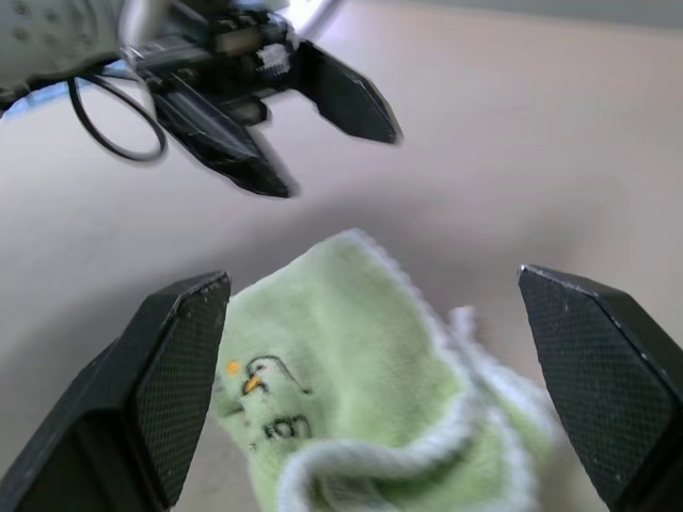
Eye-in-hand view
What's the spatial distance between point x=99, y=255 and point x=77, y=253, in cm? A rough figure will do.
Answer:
3 cm
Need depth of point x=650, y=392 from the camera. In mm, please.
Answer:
61 mm
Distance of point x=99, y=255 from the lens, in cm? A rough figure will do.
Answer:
35 cm
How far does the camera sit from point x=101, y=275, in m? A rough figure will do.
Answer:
0.33 m
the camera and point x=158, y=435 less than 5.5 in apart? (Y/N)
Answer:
Y
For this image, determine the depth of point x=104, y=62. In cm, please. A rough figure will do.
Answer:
24 cm
